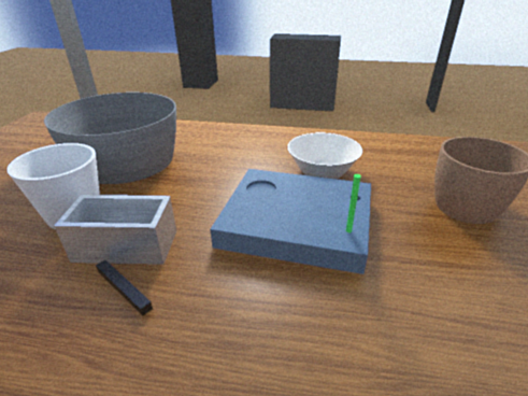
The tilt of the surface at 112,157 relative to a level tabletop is 78°.
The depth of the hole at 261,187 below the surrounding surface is 5 millimeters.
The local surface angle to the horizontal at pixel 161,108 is 81°.
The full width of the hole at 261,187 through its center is 39 millimeters.
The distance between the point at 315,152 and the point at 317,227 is 212 millimeters.
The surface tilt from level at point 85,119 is 79°.
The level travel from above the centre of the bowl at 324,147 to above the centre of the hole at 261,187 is 128 millimeters.
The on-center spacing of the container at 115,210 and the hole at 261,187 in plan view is 173 millimeters.
